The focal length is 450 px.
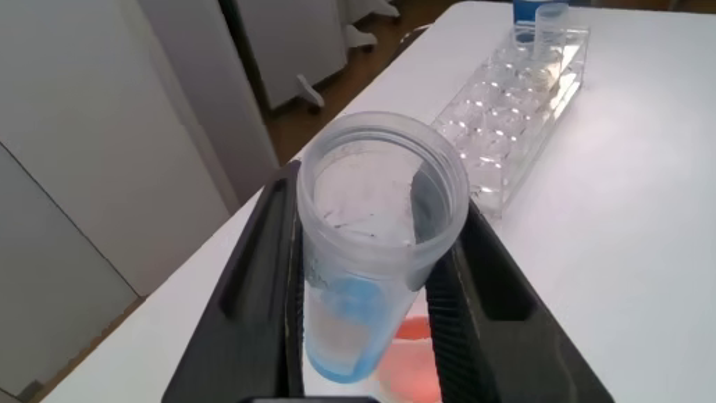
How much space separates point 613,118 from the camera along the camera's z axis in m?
0.509

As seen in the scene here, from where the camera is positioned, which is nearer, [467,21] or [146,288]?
[467,21]

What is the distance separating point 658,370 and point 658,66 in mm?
391

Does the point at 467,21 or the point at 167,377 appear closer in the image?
the point at 167,377

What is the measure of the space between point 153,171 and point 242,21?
31.05 inches

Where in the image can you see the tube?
[358, 293]

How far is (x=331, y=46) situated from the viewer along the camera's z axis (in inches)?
73.64

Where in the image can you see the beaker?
(419,367)

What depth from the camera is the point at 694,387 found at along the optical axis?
0.319 metres

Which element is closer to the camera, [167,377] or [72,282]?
[167,377]

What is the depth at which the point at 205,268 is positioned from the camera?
446 mm

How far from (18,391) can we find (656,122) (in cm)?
151.6

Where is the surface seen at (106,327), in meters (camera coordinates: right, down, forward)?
(-0.758, 0.380, 1.290)

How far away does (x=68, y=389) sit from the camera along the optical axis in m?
0.377

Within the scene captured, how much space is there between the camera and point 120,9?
793mm

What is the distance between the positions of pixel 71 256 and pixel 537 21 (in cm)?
119.2

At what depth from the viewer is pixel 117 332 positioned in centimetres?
40.8

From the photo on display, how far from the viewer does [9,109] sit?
87.4 centimetres

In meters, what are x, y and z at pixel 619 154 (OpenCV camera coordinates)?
(0.259, -0.047, 0.472)
